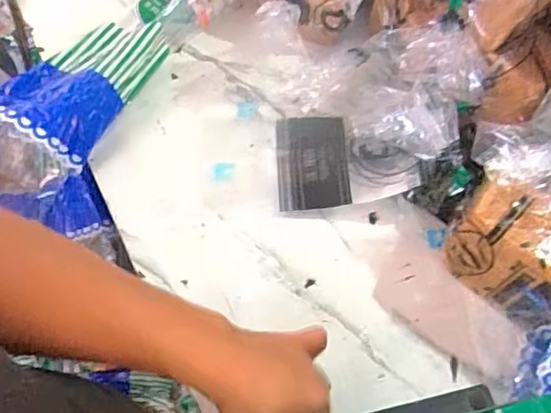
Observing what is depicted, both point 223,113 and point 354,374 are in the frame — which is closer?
point 354,374

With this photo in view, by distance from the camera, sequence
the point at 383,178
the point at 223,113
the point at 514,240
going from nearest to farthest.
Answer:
the point at 514,240
the point at 383,178
the point at 223,113

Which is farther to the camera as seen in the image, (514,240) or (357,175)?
(357,175)

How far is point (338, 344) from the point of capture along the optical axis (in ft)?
1.721

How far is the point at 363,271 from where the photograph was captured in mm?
567

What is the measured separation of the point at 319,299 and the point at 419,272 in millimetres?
109

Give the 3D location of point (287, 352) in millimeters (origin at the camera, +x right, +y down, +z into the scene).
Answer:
(9, 112, 425)

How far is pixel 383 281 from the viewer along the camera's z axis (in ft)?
1.843

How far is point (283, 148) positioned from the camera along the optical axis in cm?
63.1

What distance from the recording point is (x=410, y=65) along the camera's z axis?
0.588 m

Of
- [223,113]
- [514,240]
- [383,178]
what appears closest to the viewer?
[514,240]

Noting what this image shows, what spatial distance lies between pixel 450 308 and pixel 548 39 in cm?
28.0

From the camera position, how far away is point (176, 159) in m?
0.615

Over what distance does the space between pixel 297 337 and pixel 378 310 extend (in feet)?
0.440

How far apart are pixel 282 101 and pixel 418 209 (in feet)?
0.670

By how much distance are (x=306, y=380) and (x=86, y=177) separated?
0.341m

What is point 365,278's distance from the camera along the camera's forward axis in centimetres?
56.3

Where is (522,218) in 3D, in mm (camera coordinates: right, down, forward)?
(212, 11, 474)

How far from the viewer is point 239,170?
0.614 meters

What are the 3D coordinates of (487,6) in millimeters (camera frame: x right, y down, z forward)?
(199, -187, 517)

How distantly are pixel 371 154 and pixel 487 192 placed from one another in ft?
0.479

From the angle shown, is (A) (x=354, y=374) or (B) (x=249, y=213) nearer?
(A) (x=354, y=374)

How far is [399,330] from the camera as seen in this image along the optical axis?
0.539 meters
